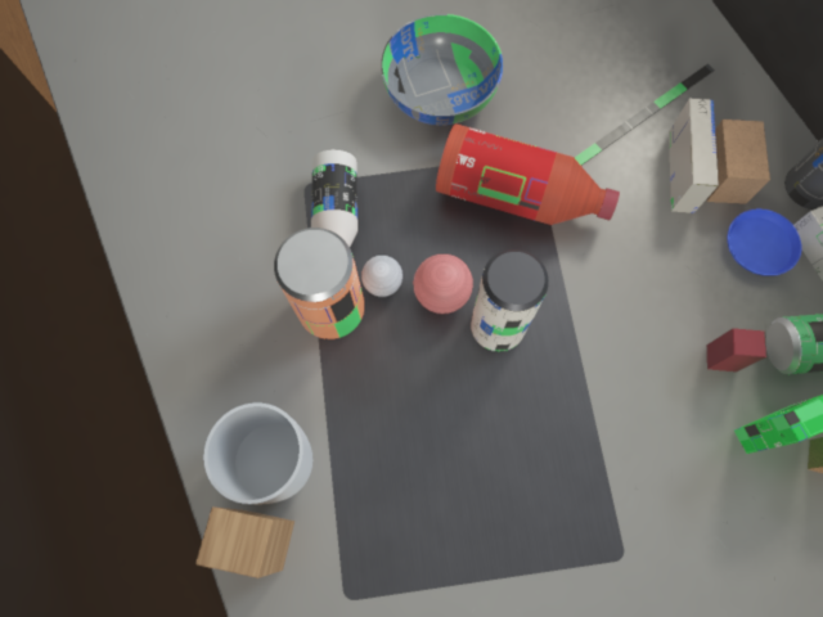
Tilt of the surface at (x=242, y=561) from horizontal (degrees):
0
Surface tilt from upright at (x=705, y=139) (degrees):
90
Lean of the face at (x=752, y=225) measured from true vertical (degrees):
89
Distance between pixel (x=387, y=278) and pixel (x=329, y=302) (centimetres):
10
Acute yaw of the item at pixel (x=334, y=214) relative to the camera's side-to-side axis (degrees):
88
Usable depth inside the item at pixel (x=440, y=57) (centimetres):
4
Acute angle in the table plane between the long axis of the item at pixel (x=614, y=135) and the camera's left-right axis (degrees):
37
